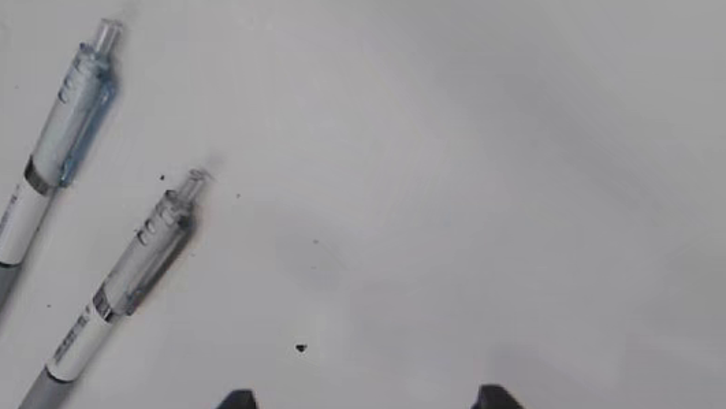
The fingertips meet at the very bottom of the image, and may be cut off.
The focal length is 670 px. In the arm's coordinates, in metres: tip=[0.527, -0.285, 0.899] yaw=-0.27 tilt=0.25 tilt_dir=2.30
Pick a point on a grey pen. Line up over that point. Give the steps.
Grey pen: at (85, 95)
Spot straight below the gripper: (422, 249)
Gap right in the image: about -0.116 m
Gap up in the image: about 0.048 m
Image right, in the arm's axes = (cos(yaw), sin(yaw)) = (cos(-0.27), sin(-0.27)) = (0.964, -0.267)
Image up, in the arm's axes = (-sin(yaw), cos(yaw)) = (0.267, 0.964)
Move = gap right * image right + gap up * image up = -0.116 * (0.964, -0.267) + 0.048 * (0.267, 0.964) = (-0.099, 0.077) m
Goal = tip + move = (0.527, -0.285) + (-0.099, 0.077) = (0.428, -0.208) m
Distance to move = sqrt((-0.099)^2 + 0.077^2) = 0.125 m
Lined up to begin with (within 0.02 m)? 0.125 >= 0.02, so no
